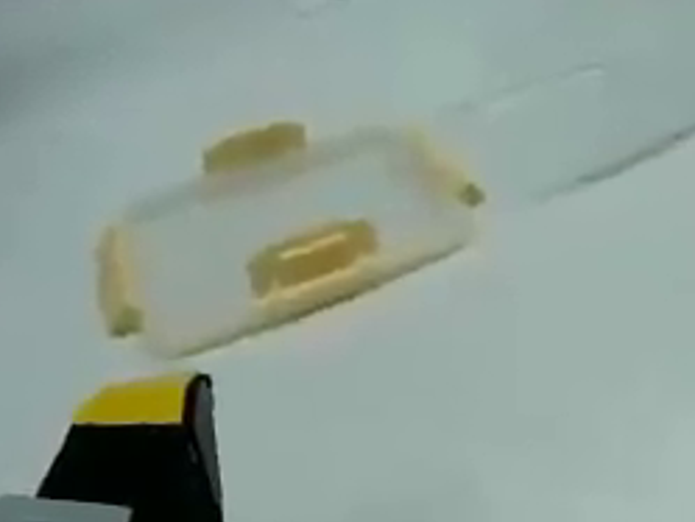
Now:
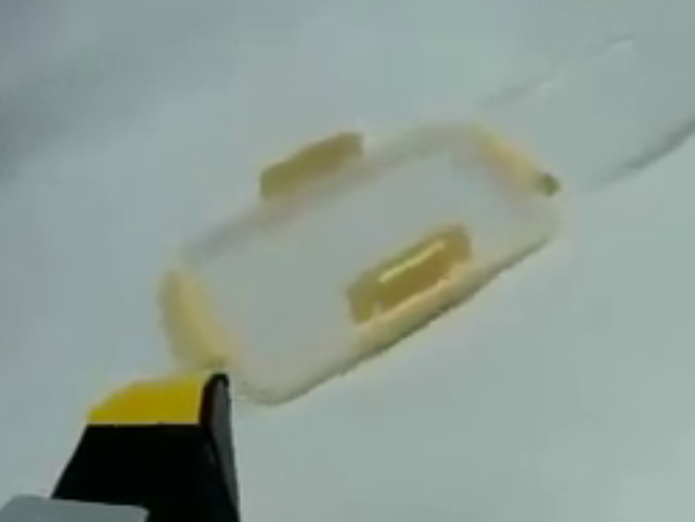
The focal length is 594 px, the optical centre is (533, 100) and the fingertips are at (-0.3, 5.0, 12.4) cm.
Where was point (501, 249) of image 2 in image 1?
[410, 249]
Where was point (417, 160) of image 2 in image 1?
[354, 157]
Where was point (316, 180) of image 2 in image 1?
[258, 163]
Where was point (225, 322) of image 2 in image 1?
[146, 278]
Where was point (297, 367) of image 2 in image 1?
[200, 328]
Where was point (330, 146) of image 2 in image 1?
[272, 133]
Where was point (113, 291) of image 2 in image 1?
[60, 239]
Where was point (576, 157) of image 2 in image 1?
[515, 173]
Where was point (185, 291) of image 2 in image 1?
[118, 247]
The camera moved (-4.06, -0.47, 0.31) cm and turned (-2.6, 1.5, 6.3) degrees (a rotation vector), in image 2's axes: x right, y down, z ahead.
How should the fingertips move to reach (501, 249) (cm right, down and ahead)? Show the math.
In image 1: (410, 249)
Lens distortion: small
Without the rotation = (410, 249) rotated by (2.6, -1.5, -6.3) degrees = (411, 235)
Disparity in x = 411 - 501 = -90 px
Pixels from centre = 411 - 533 = -122 px
Depth = (focal length × move right - pixels from centre × move ahead) / disparity = (594 × (-4.06) - (-122) × 0.31) / (-90) = (-2411.64 - (-37.82)) / (-90) = -2373.82 / (-90) = 26.4 cm
Right of the camera ≈ -1.5 cm
Down from the camera ≈ 6.8 cm
Offset = (right, down, depth) - fingertips = (-1.5, 6.8, 26.4) - (-0.3, 5.0, 12.4) = (-1.2, 1.8, 14.0) cm
Between the fingers? no
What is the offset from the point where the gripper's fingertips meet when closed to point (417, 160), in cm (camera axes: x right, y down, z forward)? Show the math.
In image 1: (354, 157)
Lens distortion: small
Without the rotation = (354, 157) rotated by (2.6, -1.5, -6.3) degrees = (344, 151)
Disparity in x = 344 - 417 = -73 px
Pixels from centre = 344 - 533 = -189 px
Depth = (focal length × move right - pixels from centre × move ahead) / disparity = (594 × (-4.06) - (-189) × 0.31) / (-73) = (-2411.64 - (-58.59)) / (-73) = -2353.05 / (-73) = 32.2 cm
Right of the camera = (x - centre x) × depth / focal length = (417 - 533) × 32.2 / 594 = -6.3 cm
Down from the camera = (y - centre y) × depth / focal length = (160 - 100) × 32.2 / 594 = 3.3 cm
Offset = (right, down, depth) - fingertips = (-6.3, 3.3, 32.2) - (-0.3, 5.0, 12.4) = (-6.0, -1.7, 19.8) cm
Between the fingers? no
